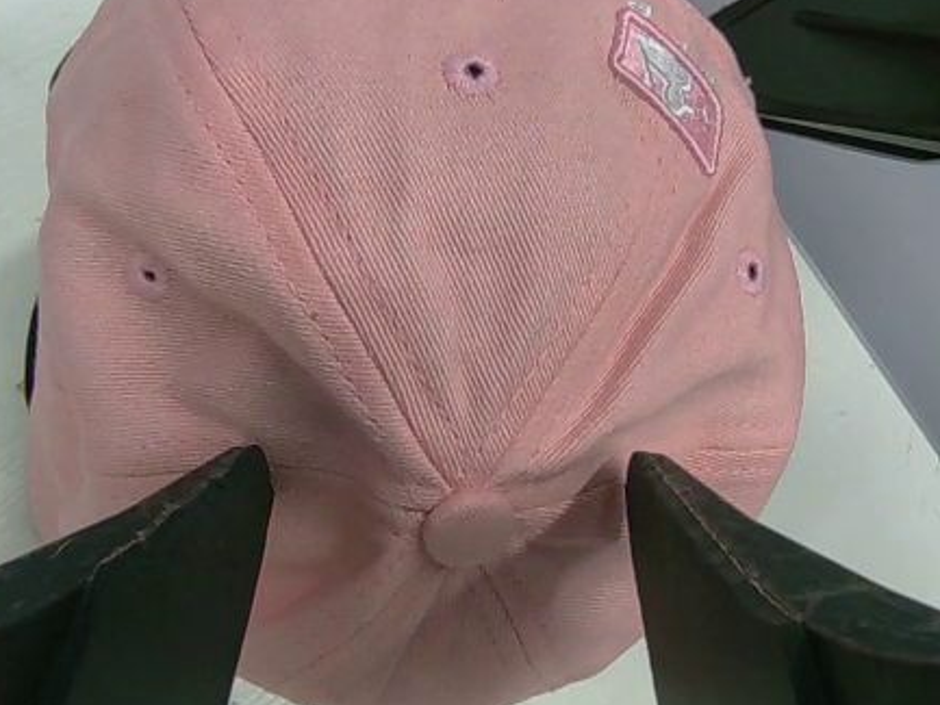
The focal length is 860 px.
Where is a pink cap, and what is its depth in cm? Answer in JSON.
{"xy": [413, 220], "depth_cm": 12.6}
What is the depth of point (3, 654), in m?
0.069
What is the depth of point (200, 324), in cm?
13.4
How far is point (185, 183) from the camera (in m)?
0.125
